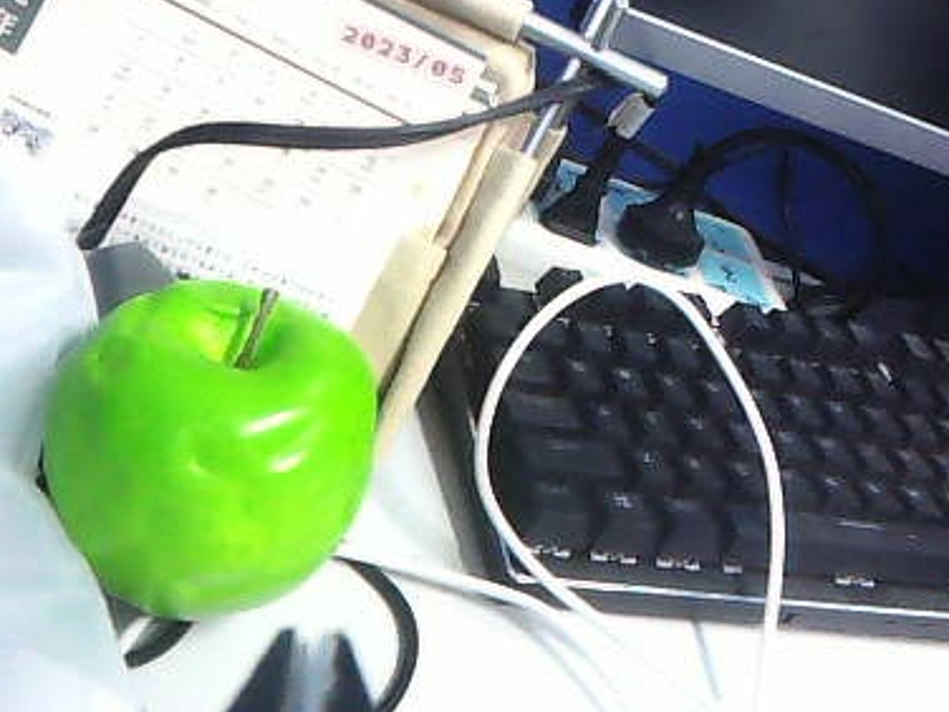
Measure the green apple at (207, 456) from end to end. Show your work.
Physical size ≈ 8.1 cm
Edges: (193, 616), (223, 284)
Size in the image = √((223 − 193)² + (616 − 284)²) = 333 px
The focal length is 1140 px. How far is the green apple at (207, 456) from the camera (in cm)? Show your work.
Depth = focal length × physical size ÷ size in the image = 1140 × 8.1 ÷ 333 = 27.7 cm
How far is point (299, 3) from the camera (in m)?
0.357
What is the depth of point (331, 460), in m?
0.274
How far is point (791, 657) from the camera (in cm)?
38.1
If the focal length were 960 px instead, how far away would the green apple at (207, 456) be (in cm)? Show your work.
Depth = focal length × physical size ÷ size in the image = 960 × 8.1 ÷ 333 = 23.4 cm
